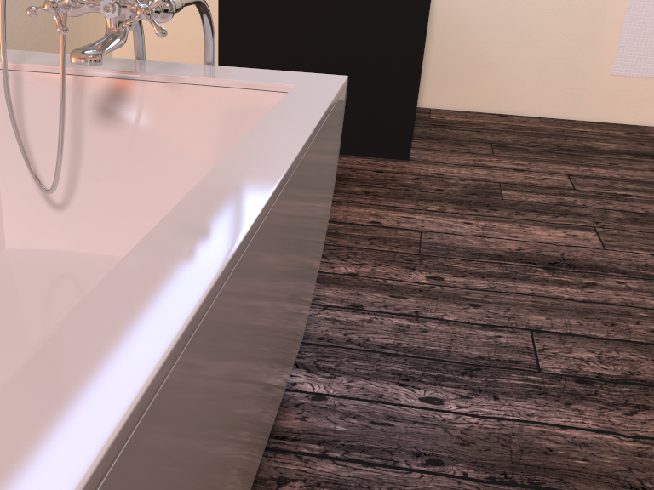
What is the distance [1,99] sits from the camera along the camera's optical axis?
1537 millimetres

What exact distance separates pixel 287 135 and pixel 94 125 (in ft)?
1.94

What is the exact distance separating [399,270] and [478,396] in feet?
2.16

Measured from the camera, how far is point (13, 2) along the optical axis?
3.36 metres

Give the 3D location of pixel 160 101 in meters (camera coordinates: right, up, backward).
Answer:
(-0.33, 0.29, -1.50)

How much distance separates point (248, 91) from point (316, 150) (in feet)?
1.07

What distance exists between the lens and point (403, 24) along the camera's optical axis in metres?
3.12

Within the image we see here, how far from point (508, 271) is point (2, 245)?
4.76 ft

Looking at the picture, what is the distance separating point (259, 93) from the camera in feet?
4.83

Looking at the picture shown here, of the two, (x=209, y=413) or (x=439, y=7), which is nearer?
(x=209, y=413)

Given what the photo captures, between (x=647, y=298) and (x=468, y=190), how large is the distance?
37.8 inches

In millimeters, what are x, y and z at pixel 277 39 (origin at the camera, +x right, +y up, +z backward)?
(-212, 872, -3213)

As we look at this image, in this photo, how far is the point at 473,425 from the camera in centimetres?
160

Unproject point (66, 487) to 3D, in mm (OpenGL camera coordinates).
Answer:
(-145, -135, -412)

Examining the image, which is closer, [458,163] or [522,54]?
[458,163]

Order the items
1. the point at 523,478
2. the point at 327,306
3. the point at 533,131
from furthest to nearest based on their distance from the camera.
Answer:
the point at 533,131 > the point at 327,306 > the point at 523,478

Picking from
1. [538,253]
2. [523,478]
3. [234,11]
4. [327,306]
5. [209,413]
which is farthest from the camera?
[234,11]

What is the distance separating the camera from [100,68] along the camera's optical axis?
59.4 inches

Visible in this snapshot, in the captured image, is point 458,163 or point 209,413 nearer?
point 209,413

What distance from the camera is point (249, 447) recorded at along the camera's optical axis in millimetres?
1038

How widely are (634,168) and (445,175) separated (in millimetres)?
928

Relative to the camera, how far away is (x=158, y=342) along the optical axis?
21.9 inches

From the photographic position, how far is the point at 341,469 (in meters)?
1.44
